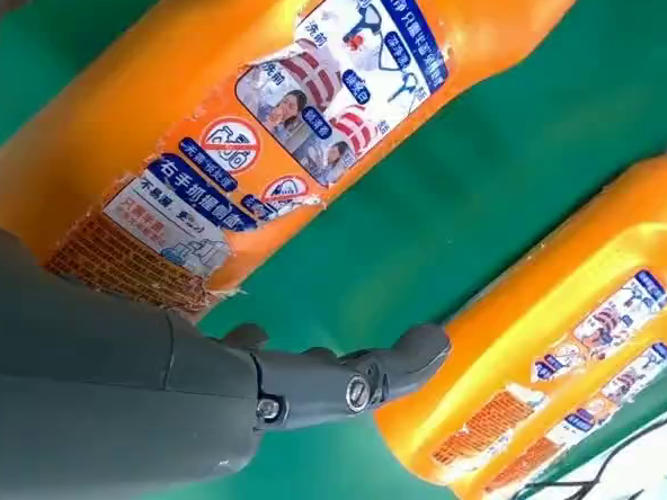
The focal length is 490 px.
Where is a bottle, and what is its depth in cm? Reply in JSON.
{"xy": [658, 241], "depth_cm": 24.3}
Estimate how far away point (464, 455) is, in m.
0.29
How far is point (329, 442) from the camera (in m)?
0.38
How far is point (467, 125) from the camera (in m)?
0.23
